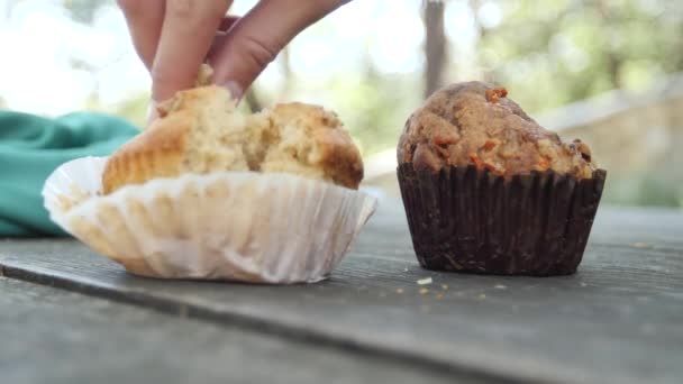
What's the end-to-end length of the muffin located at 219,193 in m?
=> 0.097 m
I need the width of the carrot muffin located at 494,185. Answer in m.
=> 0.072 m
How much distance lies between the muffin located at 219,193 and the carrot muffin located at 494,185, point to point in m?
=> 0.100 m
